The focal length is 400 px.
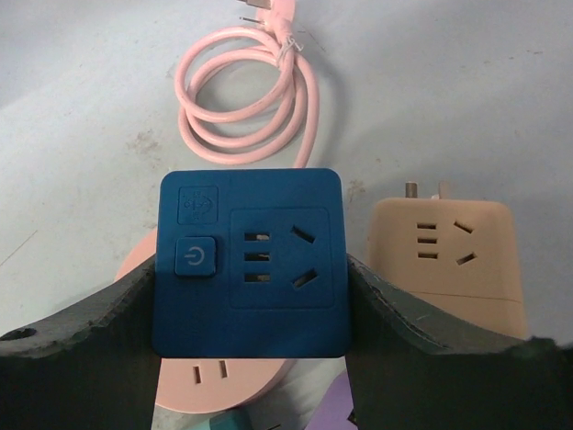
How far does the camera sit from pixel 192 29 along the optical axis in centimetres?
31.5

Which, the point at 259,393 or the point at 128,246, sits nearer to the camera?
the point at 259,393

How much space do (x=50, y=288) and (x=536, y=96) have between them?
32.9 centimetres

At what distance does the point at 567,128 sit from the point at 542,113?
1.6 centimetres

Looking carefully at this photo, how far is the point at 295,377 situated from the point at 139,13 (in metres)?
0.316

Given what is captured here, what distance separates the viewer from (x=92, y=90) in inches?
11.82

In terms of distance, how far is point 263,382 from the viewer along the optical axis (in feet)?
0.581

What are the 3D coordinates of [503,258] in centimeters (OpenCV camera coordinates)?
(8.6, 1.7, 16.3)

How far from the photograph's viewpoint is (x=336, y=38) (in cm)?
29.5

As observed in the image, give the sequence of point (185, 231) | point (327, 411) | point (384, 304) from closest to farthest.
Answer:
point (384, 304) < point (185, 231) < point (327, 411)

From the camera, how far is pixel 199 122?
274 mm

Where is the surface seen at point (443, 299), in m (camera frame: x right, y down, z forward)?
(0.061, 0.033, 0.158)

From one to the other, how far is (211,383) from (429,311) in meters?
0.121

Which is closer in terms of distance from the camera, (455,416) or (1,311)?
(455,416)

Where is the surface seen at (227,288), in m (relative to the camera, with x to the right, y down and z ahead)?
(-0.018, 0.022, 0.116)

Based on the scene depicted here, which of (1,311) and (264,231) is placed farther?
(1,311)

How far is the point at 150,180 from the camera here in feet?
0.857

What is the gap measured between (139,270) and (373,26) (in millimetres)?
260

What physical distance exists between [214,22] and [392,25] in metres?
0.138

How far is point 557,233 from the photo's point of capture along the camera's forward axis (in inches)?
8.75

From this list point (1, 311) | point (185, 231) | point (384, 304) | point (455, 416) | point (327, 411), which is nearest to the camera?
point (455, 416)

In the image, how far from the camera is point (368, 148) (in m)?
0.255

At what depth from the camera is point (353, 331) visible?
0.119 metres
